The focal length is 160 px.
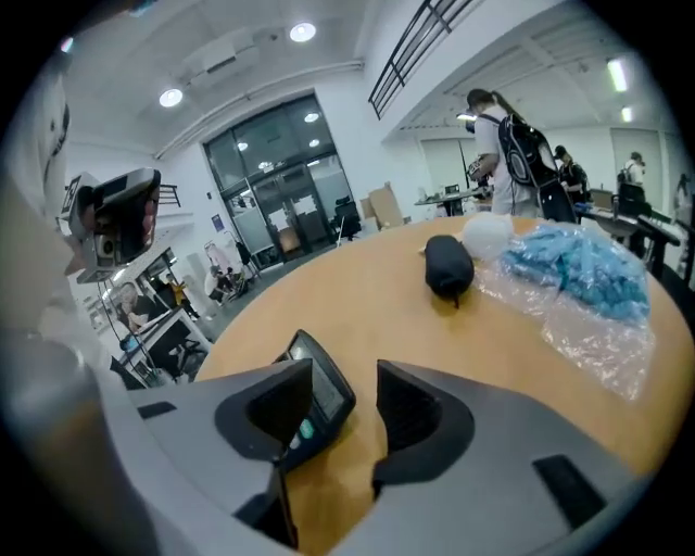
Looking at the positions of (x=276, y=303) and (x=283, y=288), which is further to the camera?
(x=283, y=288)

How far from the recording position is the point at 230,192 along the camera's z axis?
3.612 metres

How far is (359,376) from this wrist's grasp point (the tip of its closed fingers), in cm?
7.2

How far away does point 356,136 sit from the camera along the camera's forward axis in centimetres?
337.2

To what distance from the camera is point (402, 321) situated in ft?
0.662

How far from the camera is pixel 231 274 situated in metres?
3.554

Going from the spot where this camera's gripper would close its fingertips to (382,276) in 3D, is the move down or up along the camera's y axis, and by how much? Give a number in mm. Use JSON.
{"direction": "up", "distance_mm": 60}

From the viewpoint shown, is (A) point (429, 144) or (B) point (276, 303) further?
(A) point (429, 144)

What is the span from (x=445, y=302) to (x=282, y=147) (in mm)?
5084

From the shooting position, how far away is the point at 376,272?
0.358 metres

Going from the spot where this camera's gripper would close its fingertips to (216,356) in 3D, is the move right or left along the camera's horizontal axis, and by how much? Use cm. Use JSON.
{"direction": "left", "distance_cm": 24.7}

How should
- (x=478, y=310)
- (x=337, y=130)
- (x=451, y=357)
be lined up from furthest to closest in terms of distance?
(x=337, y=130) → (x=478, y=310) → (x=451, y=357)

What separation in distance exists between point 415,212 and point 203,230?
5.919 meters

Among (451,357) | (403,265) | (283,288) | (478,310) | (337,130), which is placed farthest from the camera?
(337,130)

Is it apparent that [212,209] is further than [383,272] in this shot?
Yes

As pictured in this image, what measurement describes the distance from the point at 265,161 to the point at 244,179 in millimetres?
734

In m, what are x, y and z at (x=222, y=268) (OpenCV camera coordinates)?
(-3.147, -0.277, 3.590)

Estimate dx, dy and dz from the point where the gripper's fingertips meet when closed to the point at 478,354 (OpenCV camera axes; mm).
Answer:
(135, 20, 19)

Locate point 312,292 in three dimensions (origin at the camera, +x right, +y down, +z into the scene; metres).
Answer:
(-0.079, 0.031, 0.377)

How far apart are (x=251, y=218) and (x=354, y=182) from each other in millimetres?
2958

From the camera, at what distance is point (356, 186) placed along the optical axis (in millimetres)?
3932

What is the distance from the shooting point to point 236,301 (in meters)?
3.336

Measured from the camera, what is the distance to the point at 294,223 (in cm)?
430.2

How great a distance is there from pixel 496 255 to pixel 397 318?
20.2 cm

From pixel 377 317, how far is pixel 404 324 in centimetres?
4.2

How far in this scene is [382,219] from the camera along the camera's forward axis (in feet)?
13.333

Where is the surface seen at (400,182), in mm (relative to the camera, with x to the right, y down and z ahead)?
(1475, -2634, 3969)
